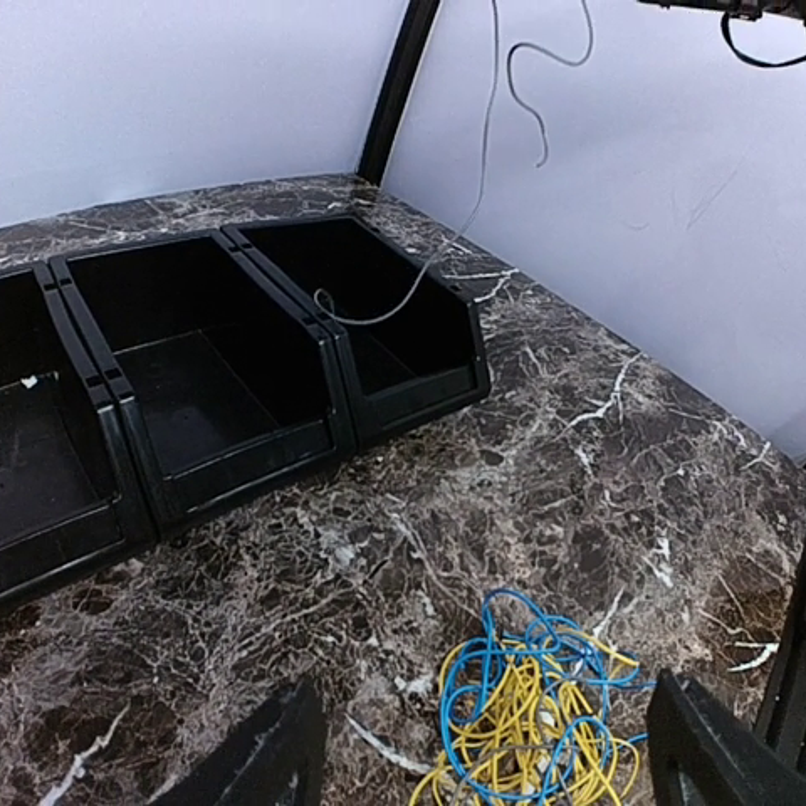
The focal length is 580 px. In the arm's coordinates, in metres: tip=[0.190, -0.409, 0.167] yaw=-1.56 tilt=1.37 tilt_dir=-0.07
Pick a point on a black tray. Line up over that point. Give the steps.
Black tray: at (345, 259)
Going straight down, the gripper lands: below the image
Offset right in the image: about -0.076 m
Offset up in the image: about 0.379 m
Image right, in the arm's axes = (cos(yaw), sin(yaw)) = (cos(-1.56), sin(-1.56)) = (0.011, -1.000)
Image up, in the arm's axes = (-sin(yaw), cos(yaw)) = (1.000, 0.011)
Move = offset right * image right + offset up * image up = -0.076 * (0.011, -1.000) + 0.379 * (1.000, 0.011) = (0.378, 0.080) m
New position = tip + move = (0.190, -0.409) + (0.378, 0.080) = (0.568, -0.329) m
Length of the move = sqrt(0.378^2 + 0.080^2) = 0.386 m
Lined up before the move (within 0.02 m)? 0.386 >= 0.02, so no
